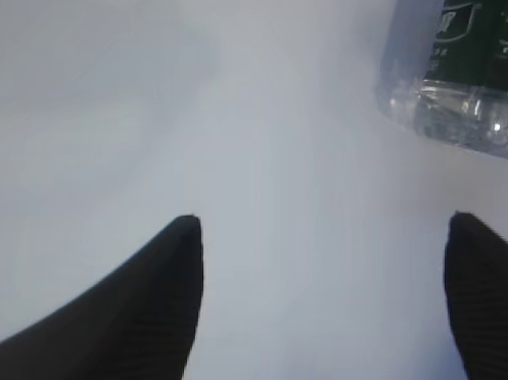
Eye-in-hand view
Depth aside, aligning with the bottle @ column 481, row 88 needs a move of 7.5 cm right and 0.1 cm up.
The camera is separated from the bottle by 23.7 cm.
